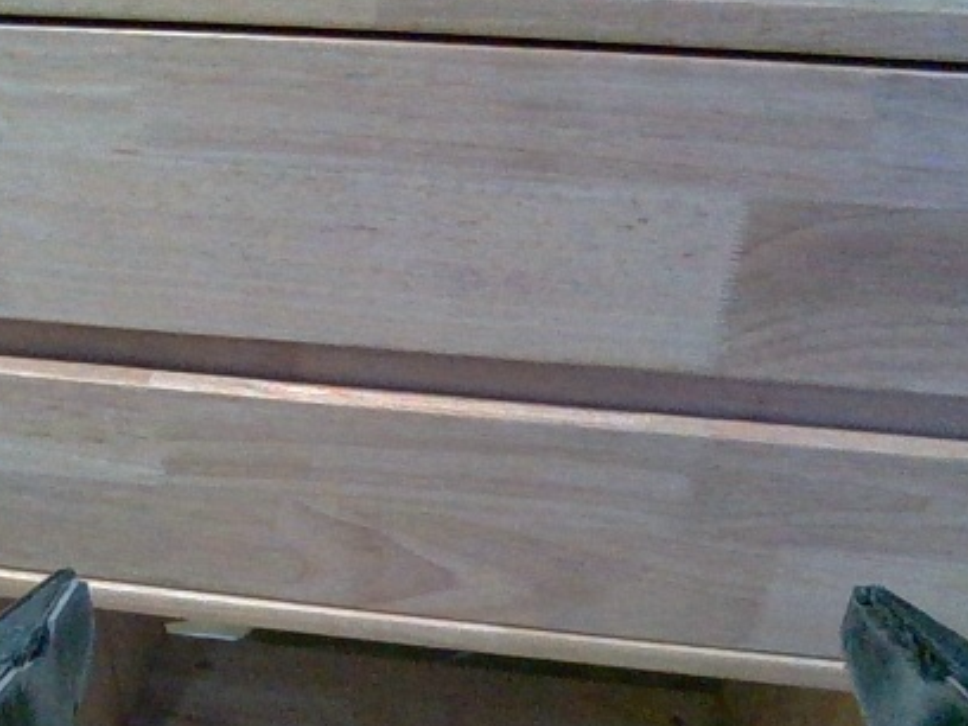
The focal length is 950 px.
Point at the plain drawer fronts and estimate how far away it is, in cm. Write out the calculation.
Pixel: (454, 209)
Edge pixels: (461, 357), (478, 49)
Size in pixels = sqrt((478 - 461)^2 + (357 - 49)^2) = 308 px
Physical size: about 12.5 cm
Depth = focal length * physical size / size in pixels = 950 * 12.5 / 308 = 38.6 cm
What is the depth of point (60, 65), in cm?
35.9
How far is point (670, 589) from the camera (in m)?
0.458
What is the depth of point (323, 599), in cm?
49.1
